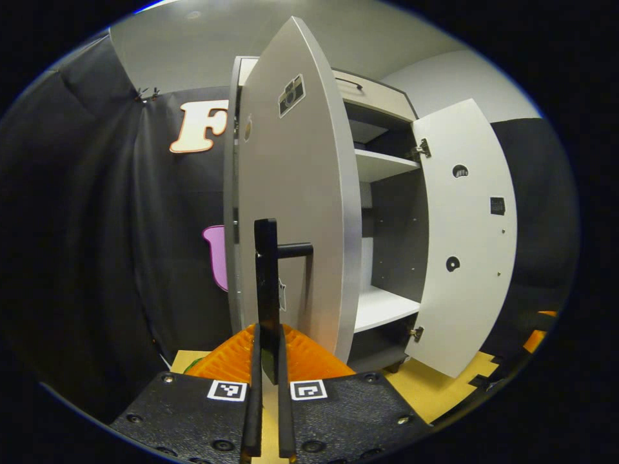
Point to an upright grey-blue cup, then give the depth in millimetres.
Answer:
no upright grey-blue cup in view
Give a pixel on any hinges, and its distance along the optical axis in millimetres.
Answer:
(420, 149), 190 millimetres
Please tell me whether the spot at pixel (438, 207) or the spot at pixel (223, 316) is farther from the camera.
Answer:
spot at pixel (223, 316)
